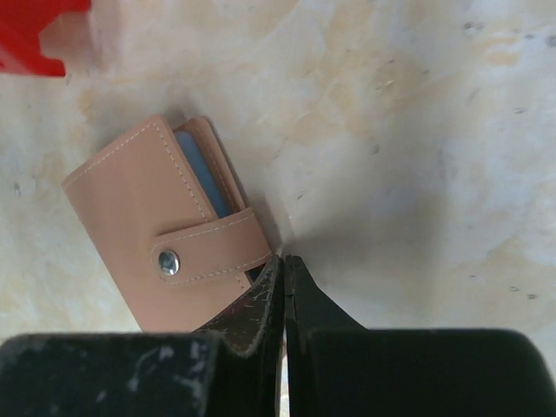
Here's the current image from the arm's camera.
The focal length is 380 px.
Of the point at [241, 27] and the point at [129, 192], the one sitting further away is the point at [129, 192].
The distance between the camera and the point at [359, 97] comes out to 12.1 cm.
The point at [532, 302] sits 11.6 cm from the camera.
Of the point at [256, 190] and the point at [401, 111], the more distant from the viewpoint is the point at [256, 190].
